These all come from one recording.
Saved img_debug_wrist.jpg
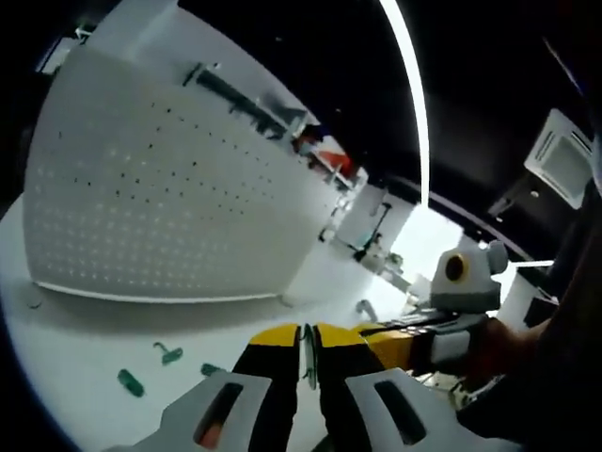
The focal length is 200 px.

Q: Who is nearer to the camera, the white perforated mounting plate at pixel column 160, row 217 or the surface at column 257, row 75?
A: the white perforated mounting plate at pixel column 160, row 217
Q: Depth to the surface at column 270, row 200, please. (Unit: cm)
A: approximately 40.8 centimeters
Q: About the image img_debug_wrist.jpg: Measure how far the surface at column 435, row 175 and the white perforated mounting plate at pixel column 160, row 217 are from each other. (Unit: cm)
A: approximately 445.7 centimeters
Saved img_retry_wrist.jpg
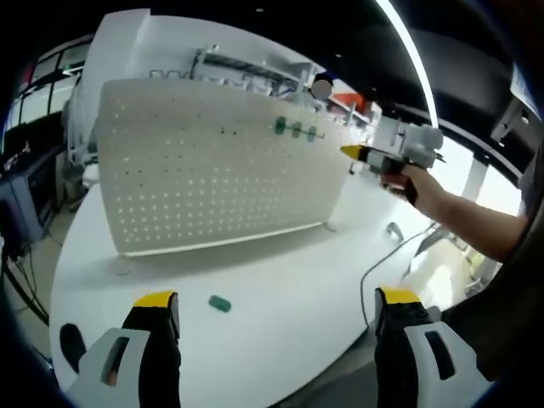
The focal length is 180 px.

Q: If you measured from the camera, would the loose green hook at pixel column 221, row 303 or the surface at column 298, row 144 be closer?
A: the loose green hook at pixel column 221, row 303
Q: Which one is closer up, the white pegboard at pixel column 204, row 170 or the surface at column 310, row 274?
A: the white pegboard at pixel column 204, row 170
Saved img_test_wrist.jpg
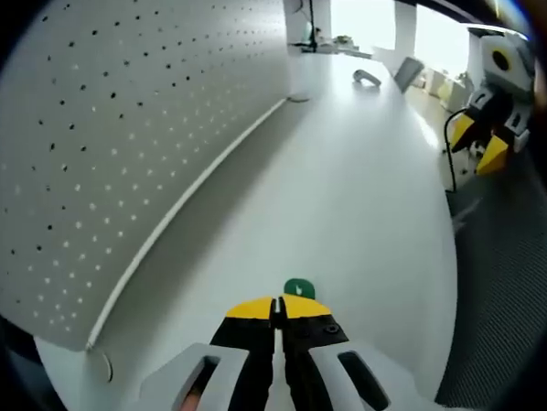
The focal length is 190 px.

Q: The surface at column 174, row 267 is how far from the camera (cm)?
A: approximately 19.8 centimeters
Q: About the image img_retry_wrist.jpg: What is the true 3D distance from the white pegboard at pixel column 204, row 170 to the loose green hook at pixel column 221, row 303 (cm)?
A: approximately 26.2 centimeters
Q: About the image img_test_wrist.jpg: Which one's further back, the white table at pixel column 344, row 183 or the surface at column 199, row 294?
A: the white table at pixel column 344, row 183
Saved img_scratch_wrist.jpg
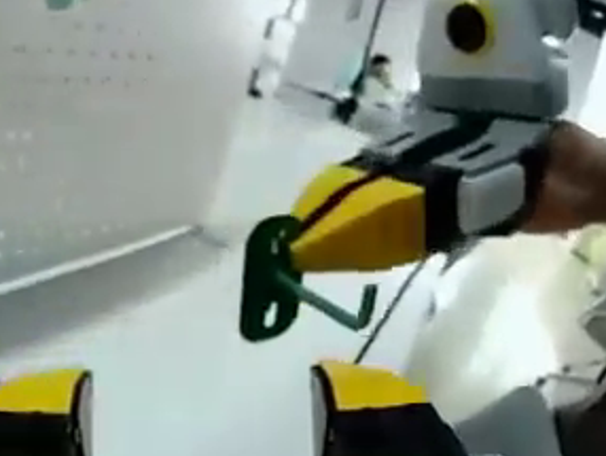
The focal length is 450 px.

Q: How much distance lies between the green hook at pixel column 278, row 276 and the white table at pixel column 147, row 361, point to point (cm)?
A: approximately 32.2 centimeters
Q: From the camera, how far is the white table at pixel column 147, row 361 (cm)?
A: approximately 40.8 centimeters
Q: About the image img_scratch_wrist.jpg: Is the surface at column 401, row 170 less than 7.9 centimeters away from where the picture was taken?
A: no
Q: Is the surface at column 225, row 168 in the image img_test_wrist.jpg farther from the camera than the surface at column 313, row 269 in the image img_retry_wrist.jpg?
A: no
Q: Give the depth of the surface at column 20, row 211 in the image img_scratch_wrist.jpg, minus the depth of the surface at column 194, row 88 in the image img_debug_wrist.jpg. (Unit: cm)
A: -136.4 centimeters
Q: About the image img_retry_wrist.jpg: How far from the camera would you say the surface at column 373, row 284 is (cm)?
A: approximately 44.3 centimeters
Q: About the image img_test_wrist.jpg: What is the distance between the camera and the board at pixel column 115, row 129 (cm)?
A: approximately 13.5 centimeters
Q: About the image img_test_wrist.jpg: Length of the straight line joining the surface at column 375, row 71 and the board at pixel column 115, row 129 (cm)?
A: approximately 123.8 centimeters
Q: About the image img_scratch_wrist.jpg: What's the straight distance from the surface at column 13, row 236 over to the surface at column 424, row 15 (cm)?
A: approximately 40.3 centimeters
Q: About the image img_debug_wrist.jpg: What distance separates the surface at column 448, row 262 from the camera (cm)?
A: approximately 15.6 centimeters
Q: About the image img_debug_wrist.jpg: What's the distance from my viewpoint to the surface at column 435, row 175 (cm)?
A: approximately 339.7 centimeters
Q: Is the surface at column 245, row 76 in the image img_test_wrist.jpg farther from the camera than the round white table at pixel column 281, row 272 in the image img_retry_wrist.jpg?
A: no
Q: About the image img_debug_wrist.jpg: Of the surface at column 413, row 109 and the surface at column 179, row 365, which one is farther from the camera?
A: the surface at column 413, row 109
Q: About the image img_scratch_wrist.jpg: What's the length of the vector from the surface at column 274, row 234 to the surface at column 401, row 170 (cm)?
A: approximately 5.7 centimeters
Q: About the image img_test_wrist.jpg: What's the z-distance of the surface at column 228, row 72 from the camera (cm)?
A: approximately 25.4 centimeters
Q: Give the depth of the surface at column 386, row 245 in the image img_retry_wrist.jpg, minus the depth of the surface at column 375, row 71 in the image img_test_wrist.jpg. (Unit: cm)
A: -15.4 centimeters
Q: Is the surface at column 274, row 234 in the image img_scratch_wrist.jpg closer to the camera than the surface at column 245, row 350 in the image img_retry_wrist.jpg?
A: yes
